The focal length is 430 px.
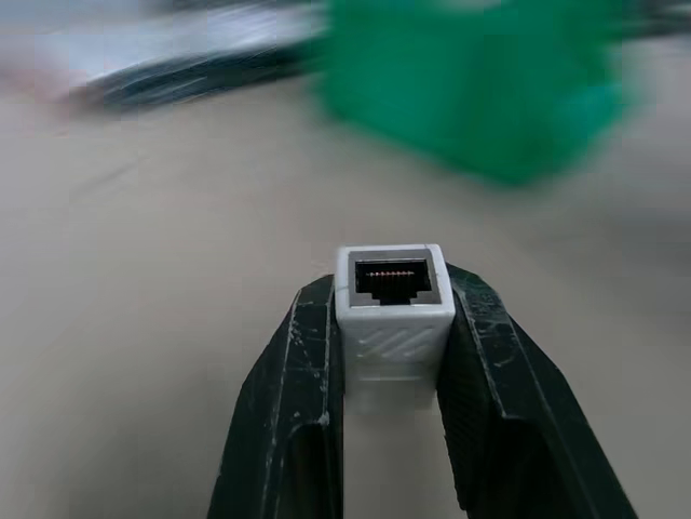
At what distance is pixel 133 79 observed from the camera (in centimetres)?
25.0

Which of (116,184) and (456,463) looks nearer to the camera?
(456,463)

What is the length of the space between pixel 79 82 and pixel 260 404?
0.938 ft

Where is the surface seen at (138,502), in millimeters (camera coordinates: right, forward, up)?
(-39, 80, -46)

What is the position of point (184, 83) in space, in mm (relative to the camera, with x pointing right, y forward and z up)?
(-100, 261, 108)

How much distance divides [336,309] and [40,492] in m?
0.07

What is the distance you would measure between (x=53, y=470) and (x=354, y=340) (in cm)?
7.0

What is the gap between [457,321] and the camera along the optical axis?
0.238 feet

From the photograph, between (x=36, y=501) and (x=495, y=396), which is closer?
(x=495, y=396)

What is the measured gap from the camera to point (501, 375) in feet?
0.20

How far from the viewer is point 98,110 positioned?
0.829 feet

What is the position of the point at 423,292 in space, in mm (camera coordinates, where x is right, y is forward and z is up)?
(14, 78, -6)

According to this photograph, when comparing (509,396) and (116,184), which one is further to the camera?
(116,184)

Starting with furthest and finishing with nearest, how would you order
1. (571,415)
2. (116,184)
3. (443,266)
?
(116,184)
(443,266)
(571,415)

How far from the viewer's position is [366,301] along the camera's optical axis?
7.8 centimetres

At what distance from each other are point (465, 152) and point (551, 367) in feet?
0.53

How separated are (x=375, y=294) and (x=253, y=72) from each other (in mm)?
251

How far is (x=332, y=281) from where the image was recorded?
8.3cm

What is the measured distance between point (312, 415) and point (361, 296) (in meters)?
0.03

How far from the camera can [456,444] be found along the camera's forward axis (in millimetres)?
69

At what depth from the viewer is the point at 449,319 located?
7.3 cm

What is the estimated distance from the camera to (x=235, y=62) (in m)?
0.27

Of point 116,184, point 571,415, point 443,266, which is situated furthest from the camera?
point 116,184
